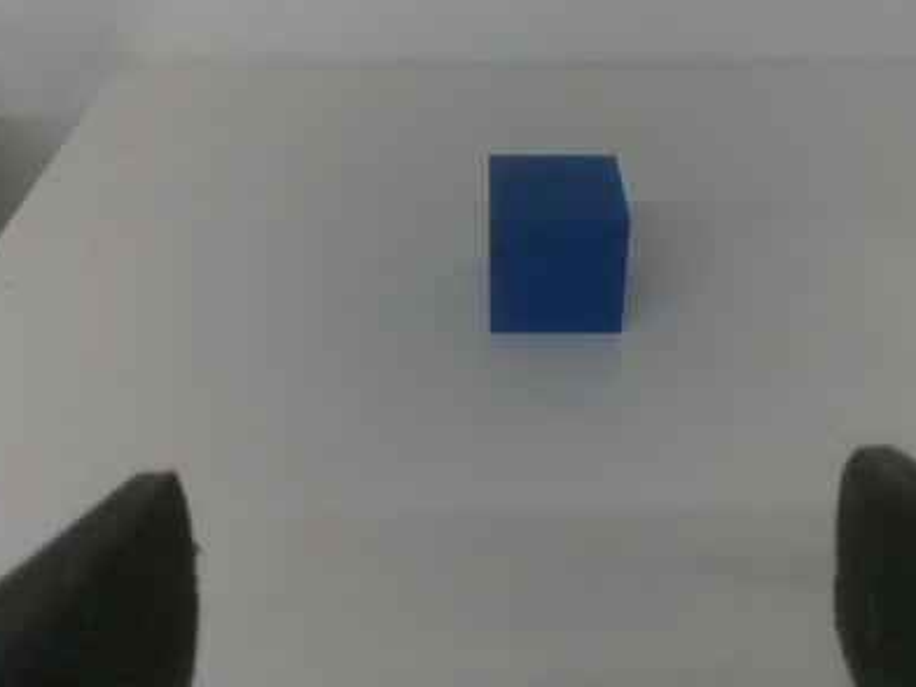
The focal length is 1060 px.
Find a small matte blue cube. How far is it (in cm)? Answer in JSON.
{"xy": [561, 216], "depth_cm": 37.0}
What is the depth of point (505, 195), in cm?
38.3
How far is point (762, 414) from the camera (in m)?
0.363
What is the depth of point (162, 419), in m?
0.359
